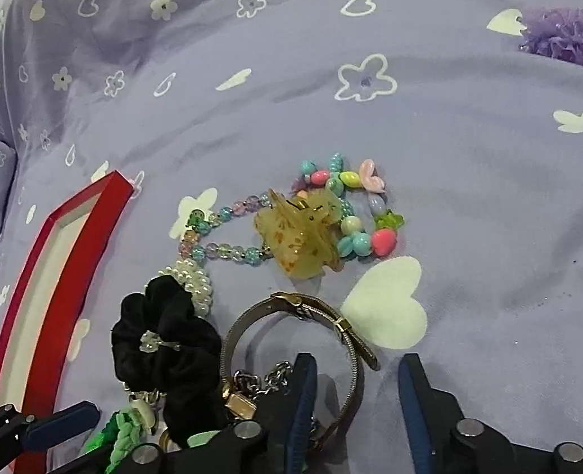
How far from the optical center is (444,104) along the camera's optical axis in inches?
6.76

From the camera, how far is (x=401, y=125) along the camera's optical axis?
17.8cm

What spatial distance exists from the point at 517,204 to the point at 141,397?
20.4cm

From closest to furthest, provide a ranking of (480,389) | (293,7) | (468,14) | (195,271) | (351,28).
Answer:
(480,389) < (195,271) < (468,14) < (351,28) < (293,7)

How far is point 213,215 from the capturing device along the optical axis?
0.693 feet

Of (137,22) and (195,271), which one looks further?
(137,22)

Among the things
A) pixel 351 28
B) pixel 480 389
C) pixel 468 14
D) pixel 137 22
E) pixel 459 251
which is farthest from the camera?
pixel 137 22

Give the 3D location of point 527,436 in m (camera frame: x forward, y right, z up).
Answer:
(0.074, 0.070, -0.061)

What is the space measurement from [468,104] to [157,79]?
1.288 feet

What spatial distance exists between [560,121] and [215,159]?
0.225 metres

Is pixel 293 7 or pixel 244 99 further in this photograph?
pixel 293 7

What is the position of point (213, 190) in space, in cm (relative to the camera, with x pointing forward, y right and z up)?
(23.1, -5.3, 3.2)

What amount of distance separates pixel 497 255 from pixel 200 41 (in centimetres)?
42.9

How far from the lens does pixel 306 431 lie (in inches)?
3.36

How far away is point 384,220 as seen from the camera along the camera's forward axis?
14.8cm

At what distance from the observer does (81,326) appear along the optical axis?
0.787ft

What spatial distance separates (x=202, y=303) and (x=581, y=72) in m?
0.251

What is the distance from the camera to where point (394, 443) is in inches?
3.83

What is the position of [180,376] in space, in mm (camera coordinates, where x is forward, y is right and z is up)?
(124, -46, -53)

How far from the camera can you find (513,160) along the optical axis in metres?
0.133

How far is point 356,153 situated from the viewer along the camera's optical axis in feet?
0.599

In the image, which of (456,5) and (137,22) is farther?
(137,22)

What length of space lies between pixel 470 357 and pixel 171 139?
1.009 feet
